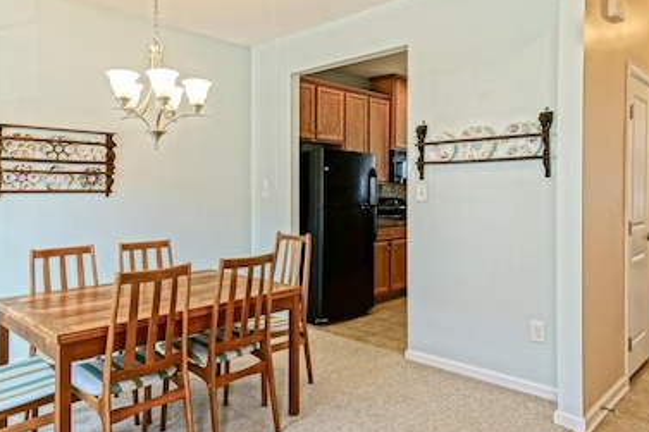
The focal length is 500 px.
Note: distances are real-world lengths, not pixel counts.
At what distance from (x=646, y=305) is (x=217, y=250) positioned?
332 cm

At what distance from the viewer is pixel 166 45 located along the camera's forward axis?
402 centimetres

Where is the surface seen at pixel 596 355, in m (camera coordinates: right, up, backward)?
(1.44, -0.74, -2.78)

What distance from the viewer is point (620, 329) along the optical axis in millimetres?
3107

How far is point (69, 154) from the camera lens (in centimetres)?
342

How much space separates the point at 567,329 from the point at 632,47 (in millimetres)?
1823

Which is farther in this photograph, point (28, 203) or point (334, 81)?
point (334, 81)

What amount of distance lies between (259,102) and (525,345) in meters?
3.06

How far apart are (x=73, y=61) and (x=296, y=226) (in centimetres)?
225

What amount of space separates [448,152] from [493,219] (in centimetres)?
54

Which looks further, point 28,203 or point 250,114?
point 250,114

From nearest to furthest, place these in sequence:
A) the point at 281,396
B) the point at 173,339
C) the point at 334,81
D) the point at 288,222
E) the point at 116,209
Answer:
the point at 173,339, the point at 281,396, the point at 116,209, the point at 288,222, the point at 334,81

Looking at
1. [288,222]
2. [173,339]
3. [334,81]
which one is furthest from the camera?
[334,81]

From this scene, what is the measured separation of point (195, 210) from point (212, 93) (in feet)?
3.48

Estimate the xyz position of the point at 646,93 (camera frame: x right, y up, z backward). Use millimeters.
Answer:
(2165, 828, -3538)

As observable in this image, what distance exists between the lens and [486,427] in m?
2.64

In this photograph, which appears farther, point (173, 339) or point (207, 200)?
point (207, 200)

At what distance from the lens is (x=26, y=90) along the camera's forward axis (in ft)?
10.5

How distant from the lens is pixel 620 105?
3.01m

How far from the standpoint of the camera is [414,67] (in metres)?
3.59

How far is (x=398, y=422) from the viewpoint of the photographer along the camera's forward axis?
2660mm

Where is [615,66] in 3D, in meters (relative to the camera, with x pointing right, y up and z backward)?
(1.63, 0.85, -2.93)

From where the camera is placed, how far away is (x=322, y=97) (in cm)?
510
